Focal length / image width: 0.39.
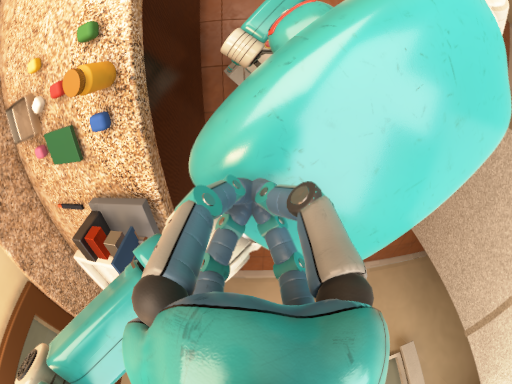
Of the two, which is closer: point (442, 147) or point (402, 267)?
point (442, 147)

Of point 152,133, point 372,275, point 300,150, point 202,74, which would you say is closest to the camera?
point 300,150

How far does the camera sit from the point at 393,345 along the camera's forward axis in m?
1.33

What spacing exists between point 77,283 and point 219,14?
1.64 metres

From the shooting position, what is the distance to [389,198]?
156 millimetres

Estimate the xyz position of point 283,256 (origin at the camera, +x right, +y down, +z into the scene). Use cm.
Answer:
(1.5, 3.5, 10.4)

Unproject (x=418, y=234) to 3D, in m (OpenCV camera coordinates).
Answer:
(1.571, 0.411, 1.474)

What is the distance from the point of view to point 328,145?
0.13 metres

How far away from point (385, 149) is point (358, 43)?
0.265 ft

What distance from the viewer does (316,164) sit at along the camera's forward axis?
141 millimetres

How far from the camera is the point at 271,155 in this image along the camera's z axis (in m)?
0.14

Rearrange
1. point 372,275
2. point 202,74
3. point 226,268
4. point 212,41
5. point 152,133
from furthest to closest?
1. point 372,275
2. point 202,74
3. point 212,41
4. point 152,133
5. point 226,268

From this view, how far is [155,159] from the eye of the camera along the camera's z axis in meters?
0.45

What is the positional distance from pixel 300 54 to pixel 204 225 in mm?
120

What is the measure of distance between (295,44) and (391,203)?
0.16 metres

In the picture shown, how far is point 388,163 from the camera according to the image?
0.14m

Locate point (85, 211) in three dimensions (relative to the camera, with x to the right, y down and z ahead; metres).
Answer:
(-0.578, 0.066, 0.509)

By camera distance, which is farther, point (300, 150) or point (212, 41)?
point (212, 41)

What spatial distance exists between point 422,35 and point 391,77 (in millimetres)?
50

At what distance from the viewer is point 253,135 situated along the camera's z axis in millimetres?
134

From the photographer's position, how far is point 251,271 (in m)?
2.24

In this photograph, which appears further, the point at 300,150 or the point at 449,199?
the point at 449,199

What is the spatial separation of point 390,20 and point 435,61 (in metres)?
0.05
